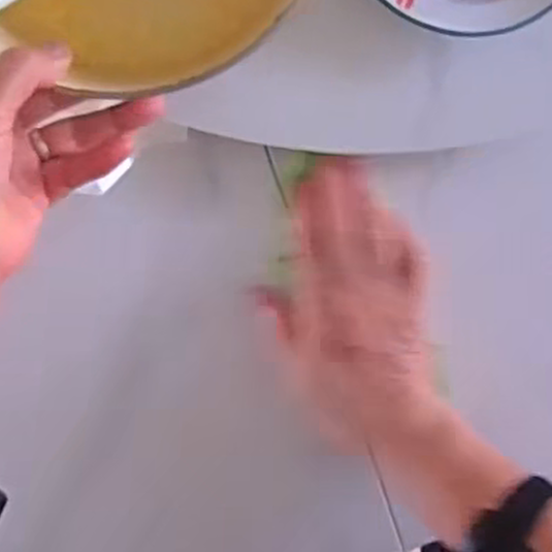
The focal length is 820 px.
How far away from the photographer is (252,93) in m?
0.48

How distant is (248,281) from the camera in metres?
0.52

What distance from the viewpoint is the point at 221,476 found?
0.54 meters

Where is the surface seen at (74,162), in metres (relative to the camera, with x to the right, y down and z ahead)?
(-0.100, -0.058, 0.419)

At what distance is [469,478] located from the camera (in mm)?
459

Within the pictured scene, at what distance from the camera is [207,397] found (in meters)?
0.53

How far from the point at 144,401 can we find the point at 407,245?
0.19m

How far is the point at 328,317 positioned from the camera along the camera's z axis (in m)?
0.48

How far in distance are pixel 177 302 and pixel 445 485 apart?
0.19 metres

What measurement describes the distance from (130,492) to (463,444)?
0.20 meters

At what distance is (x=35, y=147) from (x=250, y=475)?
245mm

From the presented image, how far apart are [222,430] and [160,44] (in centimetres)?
23.9

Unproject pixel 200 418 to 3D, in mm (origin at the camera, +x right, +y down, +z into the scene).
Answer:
(-45, 85, 534)

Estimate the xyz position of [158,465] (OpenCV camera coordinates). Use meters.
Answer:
(-0.070, 0.112, 0.535)

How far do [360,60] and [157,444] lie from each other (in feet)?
0.86

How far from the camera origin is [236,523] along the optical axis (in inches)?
21.22

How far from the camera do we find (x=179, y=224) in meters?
0.51

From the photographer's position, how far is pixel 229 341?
1.715 ft
